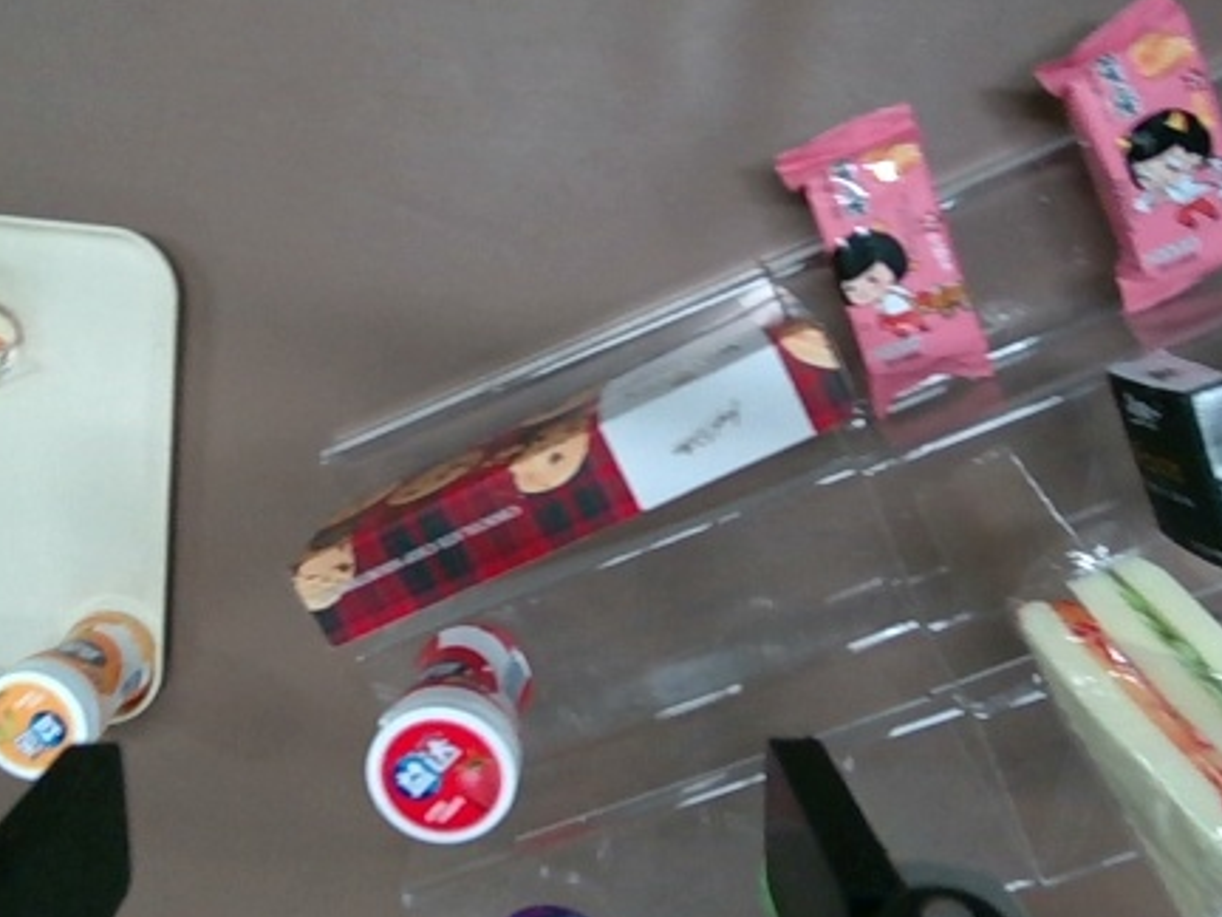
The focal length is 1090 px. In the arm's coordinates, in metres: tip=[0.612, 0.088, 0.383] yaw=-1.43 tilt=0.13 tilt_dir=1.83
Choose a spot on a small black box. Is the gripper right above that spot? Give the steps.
Small black box: pixel (1200, 437)
Where the gripper would land: (597, 397)
Offset right in the image ~ 0.211 m
Offset up in the image ~ -0.003 m
Image right, in the arm's axes = (cos(yaw), sin(yaw)) = (cos(-1.43), sin(-1.43)) = (0.140, -0.990)
Image up, in the arm's axes = (-sin(yaw), cos(yaw)) = (0.990, 0.140)
Move = offset right * image right + offset up * image up = 0.211 * (0.140, -0.990) + (-0.003) * (0.990, 0.140) = (0.027, -0.209) m
Goal = tip + move = (0.612, 0.088) + (0.027, -0.209) = (0.639, -0.121) m
Length of the move = sqrt(0.027**2 + (-0.209)**2) = 0.211 m
Lined up (within 0.02 m)? 0.211 >= 0.02, so no
